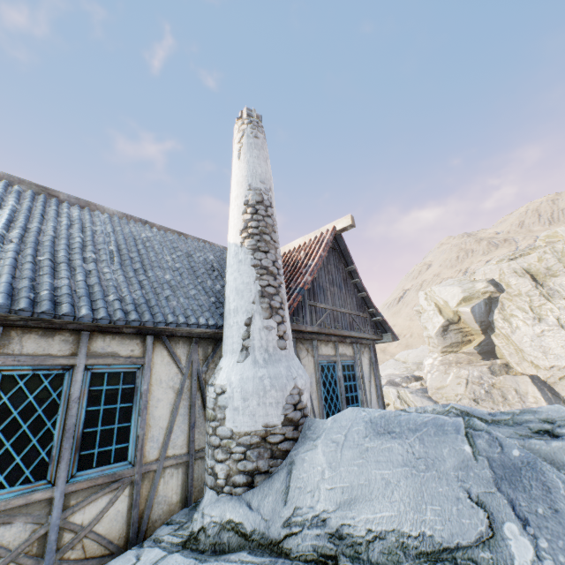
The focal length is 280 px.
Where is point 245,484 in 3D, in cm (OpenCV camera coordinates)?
(-47, 261, 366)

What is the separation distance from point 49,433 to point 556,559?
16.7 ft

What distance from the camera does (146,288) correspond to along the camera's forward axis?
477 centimetres

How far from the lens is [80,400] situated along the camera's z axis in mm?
3629

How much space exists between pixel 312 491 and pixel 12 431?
135 inches

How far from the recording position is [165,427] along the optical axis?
4.27m

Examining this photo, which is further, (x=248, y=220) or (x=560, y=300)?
(x=560, y=300)

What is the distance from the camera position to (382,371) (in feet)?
136

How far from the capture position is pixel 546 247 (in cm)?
2830

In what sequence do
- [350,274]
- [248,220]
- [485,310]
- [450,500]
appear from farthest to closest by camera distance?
1. [485,310]
2. [350,274]
3. [248,220]
4. [450,500]

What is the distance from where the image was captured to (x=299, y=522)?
307 cm

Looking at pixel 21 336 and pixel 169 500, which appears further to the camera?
pixel 169 500

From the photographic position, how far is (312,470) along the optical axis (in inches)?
137

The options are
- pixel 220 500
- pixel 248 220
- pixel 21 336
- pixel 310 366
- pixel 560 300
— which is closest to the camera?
pixel 21 336

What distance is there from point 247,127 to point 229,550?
713 cm

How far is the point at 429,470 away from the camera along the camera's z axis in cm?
306

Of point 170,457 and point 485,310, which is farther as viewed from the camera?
point 485,310

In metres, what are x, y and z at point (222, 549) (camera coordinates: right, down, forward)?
(-0.69, 3.03, 3.21)

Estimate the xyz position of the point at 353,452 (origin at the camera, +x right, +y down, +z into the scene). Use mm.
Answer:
(882, 2109, 3506)

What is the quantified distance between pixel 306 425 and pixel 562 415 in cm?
325

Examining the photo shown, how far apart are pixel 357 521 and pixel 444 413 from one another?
219cm

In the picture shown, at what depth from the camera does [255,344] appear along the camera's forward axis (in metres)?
4.49

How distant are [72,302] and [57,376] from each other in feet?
3.07
